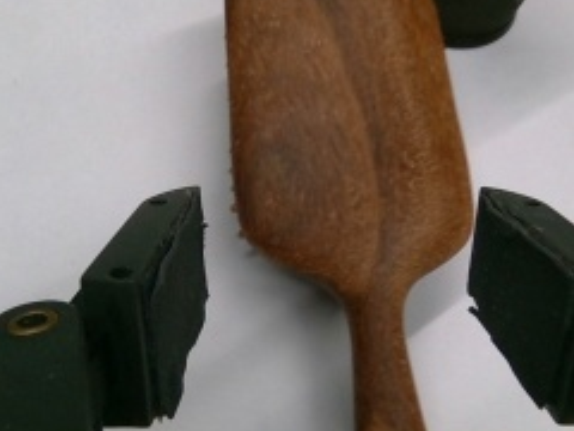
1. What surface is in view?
It is a plain white or light grey surface.
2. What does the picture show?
A brown wooden paddle hairbrush lies back side up between dark gripper jaws, with part of a dark object at the top right.
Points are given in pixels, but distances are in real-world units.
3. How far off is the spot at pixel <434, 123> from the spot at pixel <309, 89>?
Around 4.4 centimetres.
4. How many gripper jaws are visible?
Two
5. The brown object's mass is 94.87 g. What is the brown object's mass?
94.87 g
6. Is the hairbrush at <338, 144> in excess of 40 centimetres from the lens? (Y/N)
N
